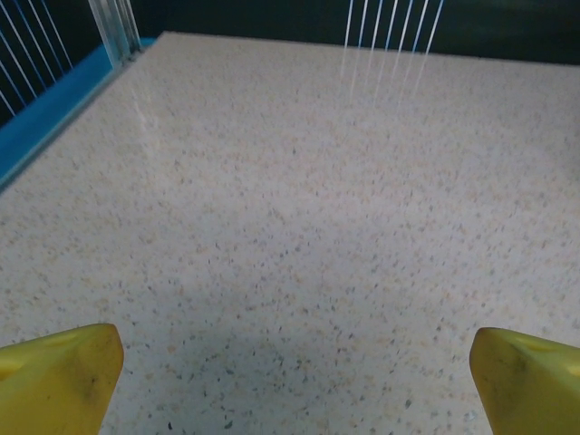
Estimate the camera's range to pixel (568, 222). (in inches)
10.6 in
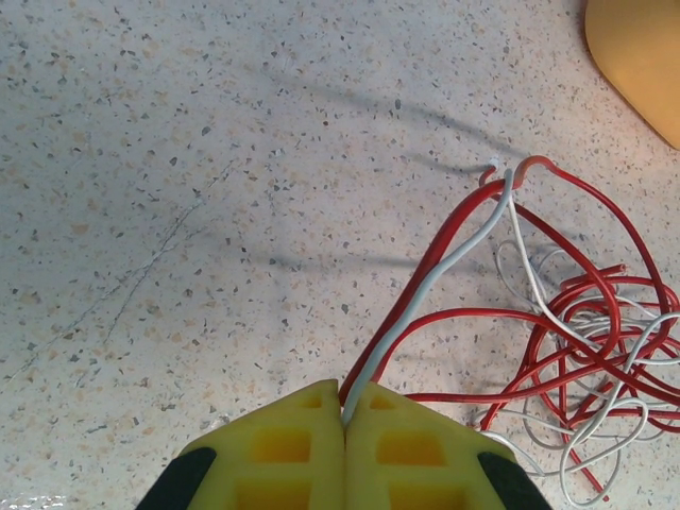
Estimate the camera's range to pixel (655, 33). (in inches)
8.6 in
